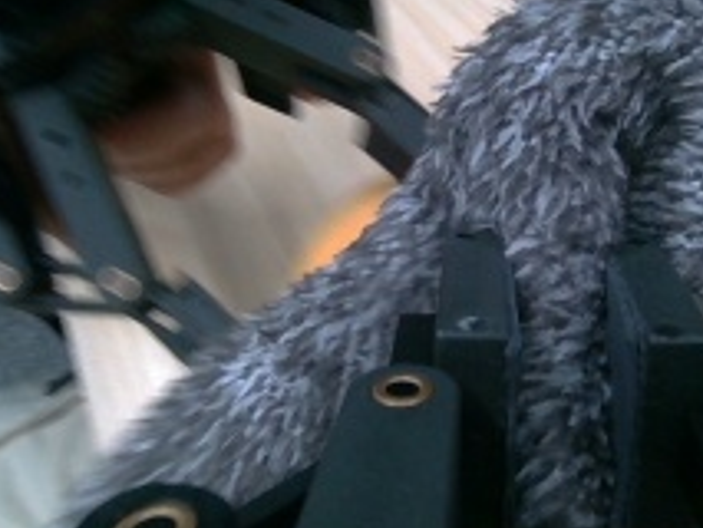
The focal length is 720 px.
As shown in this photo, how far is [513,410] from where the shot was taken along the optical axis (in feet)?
0.252

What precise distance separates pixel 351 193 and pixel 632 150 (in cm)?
21.0

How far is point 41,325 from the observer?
3.941 ft

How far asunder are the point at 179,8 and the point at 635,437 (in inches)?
5.38

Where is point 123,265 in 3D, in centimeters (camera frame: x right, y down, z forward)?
(-4.3, 0.0, 14.9)

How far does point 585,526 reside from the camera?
0.259ft

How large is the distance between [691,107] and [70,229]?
118mm

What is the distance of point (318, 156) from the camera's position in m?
0.312

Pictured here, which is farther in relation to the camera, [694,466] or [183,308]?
[183,308]

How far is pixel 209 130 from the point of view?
0.709ft

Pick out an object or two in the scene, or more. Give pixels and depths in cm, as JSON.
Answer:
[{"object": "grey fuzzy cloth", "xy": [602, 140], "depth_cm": 8.9}]

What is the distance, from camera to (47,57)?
16.0cm

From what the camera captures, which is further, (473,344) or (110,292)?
(110,292)

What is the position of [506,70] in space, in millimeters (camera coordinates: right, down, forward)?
(21, -26, 92)

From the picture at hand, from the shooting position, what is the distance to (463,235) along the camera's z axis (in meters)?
0.091

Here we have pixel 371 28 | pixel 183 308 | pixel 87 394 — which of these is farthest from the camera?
pixel 87 394

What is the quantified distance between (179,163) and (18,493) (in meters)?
0.226

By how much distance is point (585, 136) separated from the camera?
88mm
